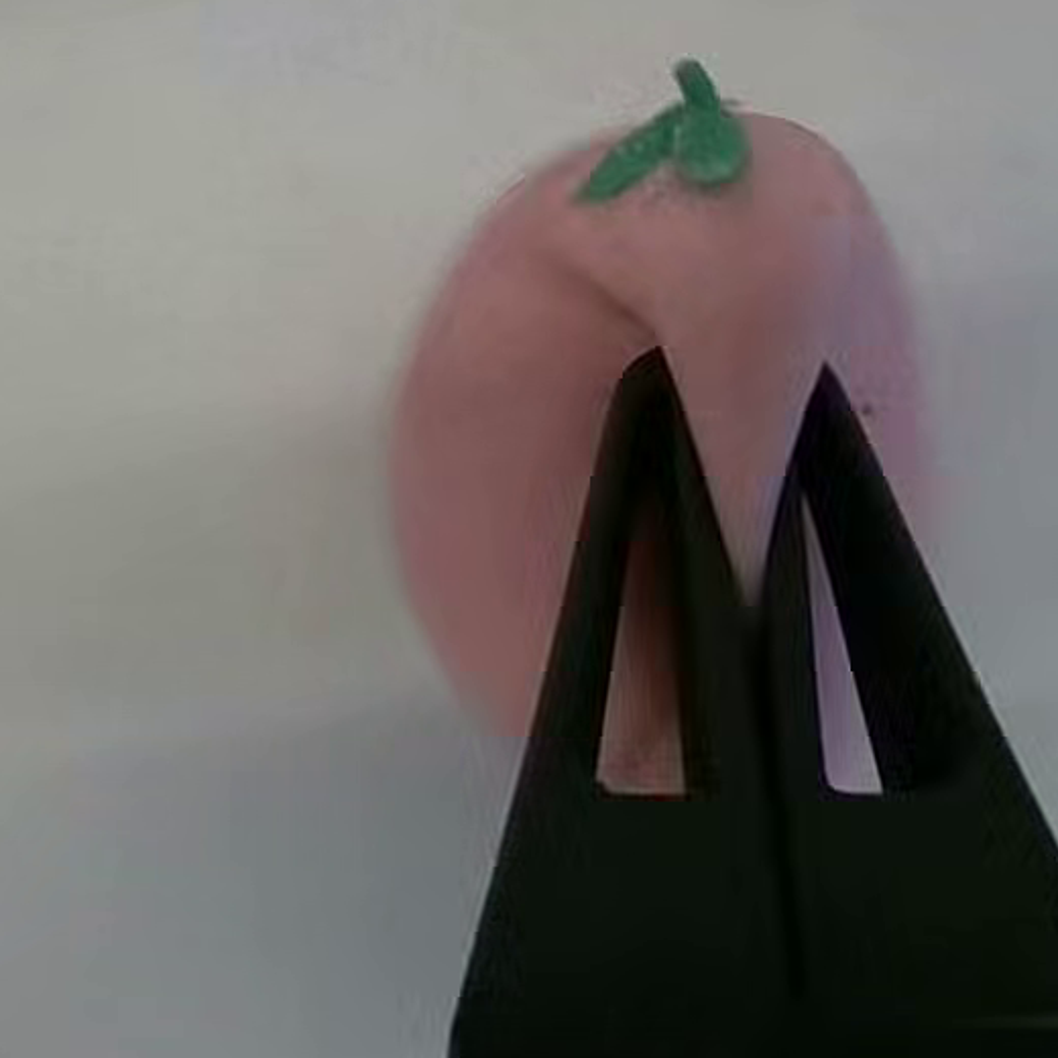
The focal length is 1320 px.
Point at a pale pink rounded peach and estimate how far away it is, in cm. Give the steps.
Location: (521, 373)
Edges: (394, 521), (894, 257)
Apparent size = sqrt((894 - 394)^2 + (521 - 257)^2) = 565 px
Real size ≈ 7.1 cm
Distance from the camera = focal length * real size / apparent size = 1320 * 7.1 / 565 = 16.6 cm
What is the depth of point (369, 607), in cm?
16.0
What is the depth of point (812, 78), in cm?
16.4
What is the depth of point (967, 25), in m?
0.17
